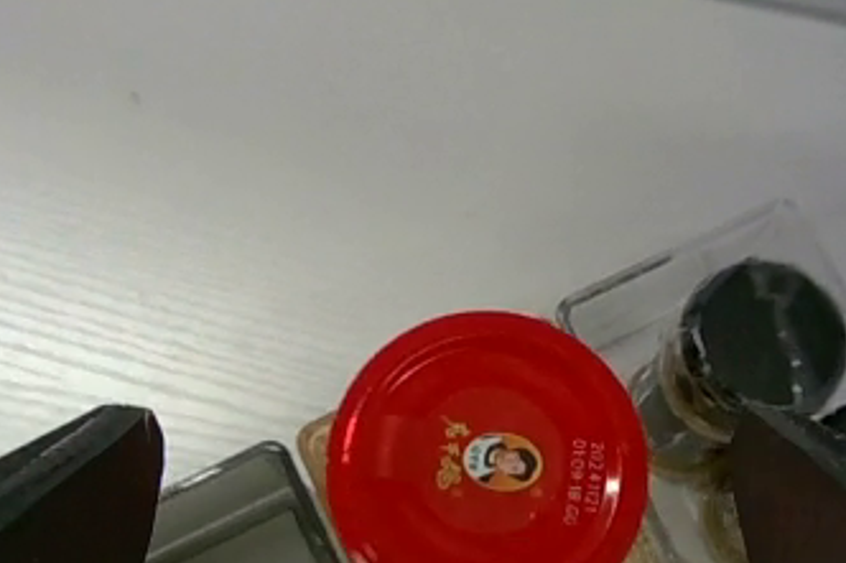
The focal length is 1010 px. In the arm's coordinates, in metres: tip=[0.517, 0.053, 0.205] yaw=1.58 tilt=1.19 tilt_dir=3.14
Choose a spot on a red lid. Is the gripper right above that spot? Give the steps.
Red lid: pixel (490, 470)
Going straight down, the gripper lands at: (438, 482)
Gap right in the image: about 0.010 m
Gap up in the image: about 0.002 m
Image right, in the arm's axes = (cos(yaw), sin(yaw)) = (cos(1.58), sin(1.58)) = (-0.009, 1.000)
Image up, in the arm's axes = (-sin(yaw), cos(yaw)) = (-1.000, -0.009)
Move = gap right * image right + gap up * image up = 0.010 * (-0.009, 1.000) + 0.002 * (-1.000, -0.009) = (-0.002, 0.010) m
Goal = tip + move = (0.517, 0.053) + (-0.002, 0.010) = (0.515, 0.063) m
Distance to move = sqrt((-0.002)^2 + 0.010^2) = 0.010 m
Lined up (within 0.02 m)? 0.010 < 0.02, so yes
